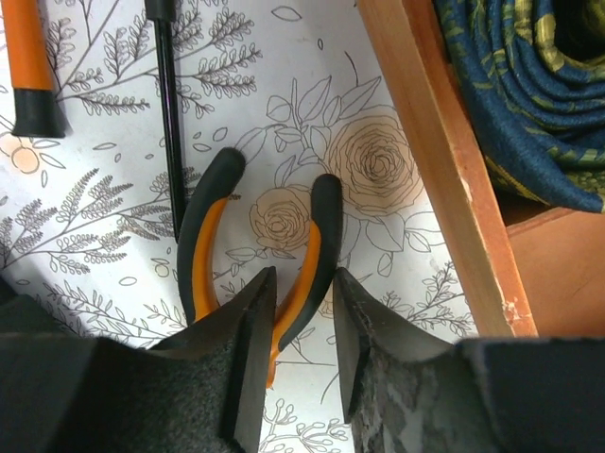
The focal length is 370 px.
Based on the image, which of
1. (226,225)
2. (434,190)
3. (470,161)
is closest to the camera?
(470,161)

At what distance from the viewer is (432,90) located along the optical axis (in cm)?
8.5

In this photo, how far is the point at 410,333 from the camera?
8.2 cm

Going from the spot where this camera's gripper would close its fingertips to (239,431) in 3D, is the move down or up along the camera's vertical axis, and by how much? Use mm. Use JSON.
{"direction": "down", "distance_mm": 20}

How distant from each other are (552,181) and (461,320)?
0.307 feet

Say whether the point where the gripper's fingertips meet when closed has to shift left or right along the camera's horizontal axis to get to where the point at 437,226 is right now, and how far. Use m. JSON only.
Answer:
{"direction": "right", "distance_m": 0.052}

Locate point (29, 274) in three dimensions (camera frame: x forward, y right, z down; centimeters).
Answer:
(15.8, -11.9, 1.9)

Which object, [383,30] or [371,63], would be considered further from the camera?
[371,63]

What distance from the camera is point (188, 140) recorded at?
13.8 cm

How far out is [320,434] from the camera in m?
0.18

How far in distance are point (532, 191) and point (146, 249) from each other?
137mm

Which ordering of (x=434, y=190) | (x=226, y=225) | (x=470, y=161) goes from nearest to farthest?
(x=470, y=161), (x=434, y=190), (x=226, y=225)

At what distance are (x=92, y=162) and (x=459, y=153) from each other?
0.13m

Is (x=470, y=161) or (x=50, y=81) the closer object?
(x=470, y=161)

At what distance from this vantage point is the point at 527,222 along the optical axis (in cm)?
9.3

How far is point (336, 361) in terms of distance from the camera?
0.540ft

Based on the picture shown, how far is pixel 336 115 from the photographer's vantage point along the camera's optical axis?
13.4 centimetres

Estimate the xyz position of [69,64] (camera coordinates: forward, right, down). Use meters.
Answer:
(0.132, -0.086, -0.060)

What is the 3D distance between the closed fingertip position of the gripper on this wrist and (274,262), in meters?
0.01

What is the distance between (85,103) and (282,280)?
0.10 meters

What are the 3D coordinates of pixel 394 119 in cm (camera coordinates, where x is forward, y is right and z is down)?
(13.3, 3.2, -4.0)

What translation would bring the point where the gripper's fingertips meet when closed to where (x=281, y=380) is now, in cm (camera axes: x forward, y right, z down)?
(2.0, -1.1, 5.0)

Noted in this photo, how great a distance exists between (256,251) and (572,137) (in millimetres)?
110

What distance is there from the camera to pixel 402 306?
6.09 inches

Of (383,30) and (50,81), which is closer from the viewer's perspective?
(383,30)

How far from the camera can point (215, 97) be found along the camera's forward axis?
134 mm

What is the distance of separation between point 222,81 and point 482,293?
115mm
